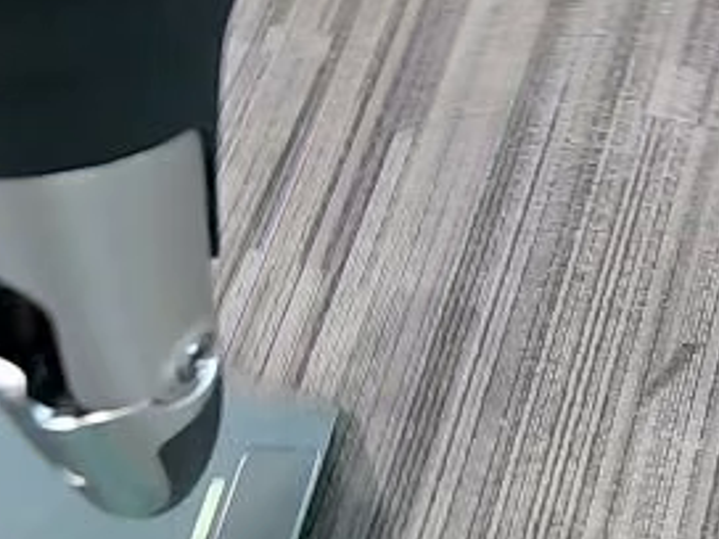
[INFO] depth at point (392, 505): 65 cm
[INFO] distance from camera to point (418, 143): 73 cm
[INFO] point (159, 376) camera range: 8 cm
